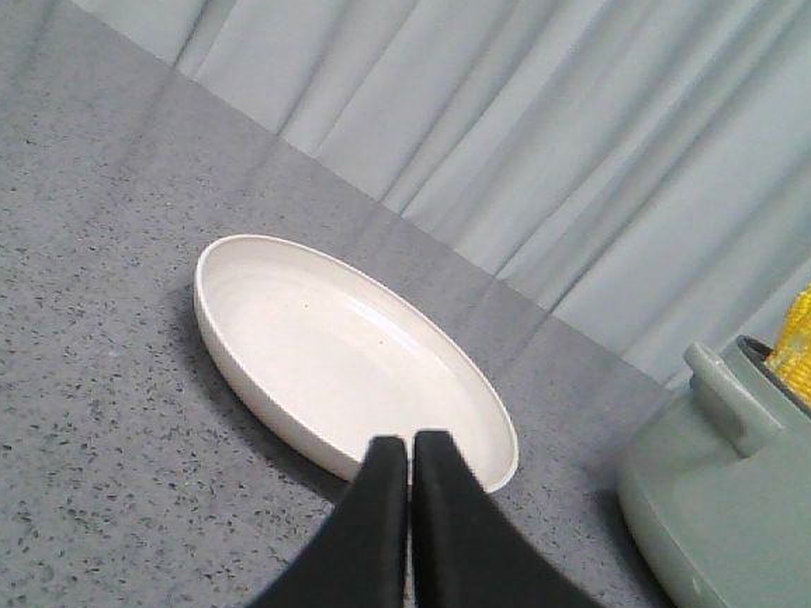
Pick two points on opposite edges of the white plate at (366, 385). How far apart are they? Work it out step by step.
Physical size: about 18.4 cm
Edge pixels: (196, 272), (507, 479)
Size in pixels = sqrt((507 - 196)^2 + (479 - 272)^2) = 374 px
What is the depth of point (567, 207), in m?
0.77
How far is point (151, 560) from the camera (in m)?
0.22
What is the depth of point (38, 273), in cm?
30.7
